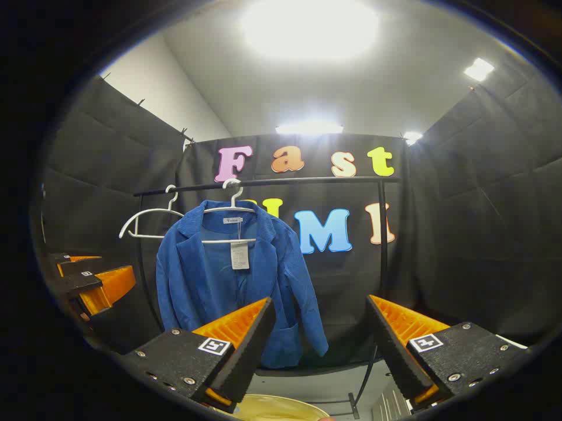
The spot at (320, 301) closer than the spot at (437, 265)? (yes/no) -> No.
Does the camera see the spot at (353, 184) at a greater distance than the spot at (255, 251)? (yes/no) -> Yes.
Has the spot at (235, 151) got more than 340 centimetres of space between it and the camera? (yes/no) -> No.
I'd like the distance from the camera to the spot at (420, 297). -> 82.2 centimetres.
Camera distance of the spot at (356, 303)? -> 97.3 centimetres.
